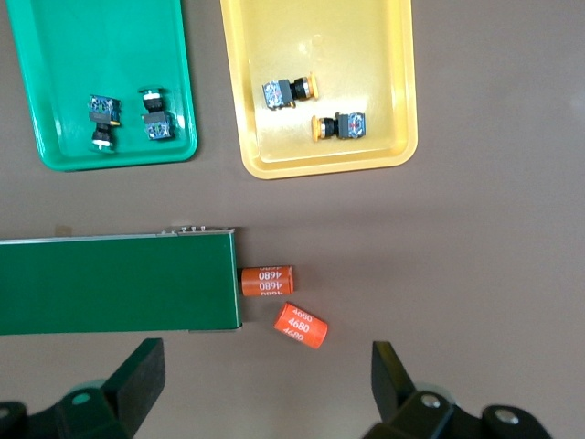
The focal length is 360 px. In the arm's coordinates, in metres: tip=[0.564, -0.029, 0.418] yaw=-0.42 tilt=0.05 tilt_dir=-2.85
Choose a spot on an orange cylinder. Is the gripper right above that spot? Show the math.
Orange cylinder: pixel (293, 322)
Going straight down, the gripper lands at: (295, 218)
Gap right in the image ≈ -0.004 m
Gap up in the image ≈ -0.164 m
Image right, in the arm's axes = (cos(yaw), sin(yaw)) = (cos(-0.42), sin(-0.42)) = (0.913, -0.408)
Image up, in the arm's axes = (-sin(yaw), cos(yaw)) = (0.408, 0.913)
Move = gap right × image right + gap up × image up = -0.004 × (0.913, -0.408) + (-0.164) × (0.408, 0.913) = (-0.071, -0.148) m
New position = tip + move = (0.564, -0.029) + (-0.071, -0.148) = (0.493, -0.177) m
Distance to move = √((-0.071)² + (-0.148)²) = 0.164 m
Lined up (within 0.02 m)? 0.164 ≥ 0.02, so no
